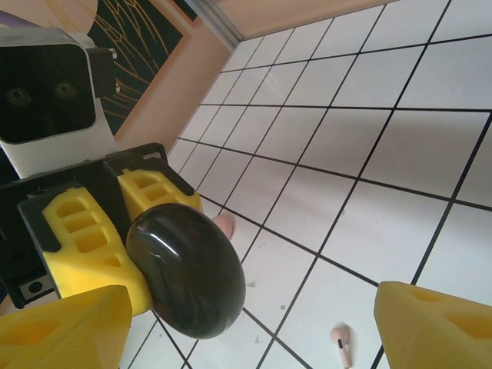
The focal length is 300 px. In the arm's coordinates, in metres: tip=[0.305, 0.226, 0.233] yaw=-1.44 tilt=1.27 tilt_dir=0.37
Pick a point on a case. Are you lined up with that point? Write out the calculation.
Case: pixel (188, 269)
Spot straight below the gripper: (252, 299)
Offset right in the picture ≈ -0.008 m
Offset up in the picture ≈ 0.005 m
Picture right, in the arm's axes = (cos(yaw), sin(yaw)) = (cos(-1.44), sin(-1.44)) = (0.130, -0.991)
Picture up, in the arm's axes = (-sin(yaw), cos(yaw)) = (0.991, 0.130)
Move = offset right × picture right + offset up × picture up = -0.008 × (0.130, -0.991) + 0.005 × (0.991, 0.130) = (0.004, 0.009) m
Goal = tip + move = (0.305, 0.226) + (0.004, 0.009) = (0.309, 0.235) m
Length of the move = √(0.004² + 0.009²) = 0.010 m
Lined up (within 0.02 m)? 0.010 < 0.02, so yes
